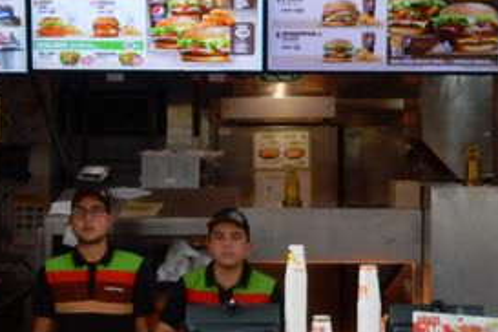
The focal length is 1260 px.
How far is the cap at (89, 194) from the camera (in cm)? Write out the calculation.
Edge pixels: (70, 199), (113, 200)
Physical size ≈ 18.1 cm
Apparent size = √((113 − 70)² + (200 − 199)²) = 43 px
Distance from the camera = focal length × physical size / apparent size = 1260 × 18.1 / 43 = 530.4 cm
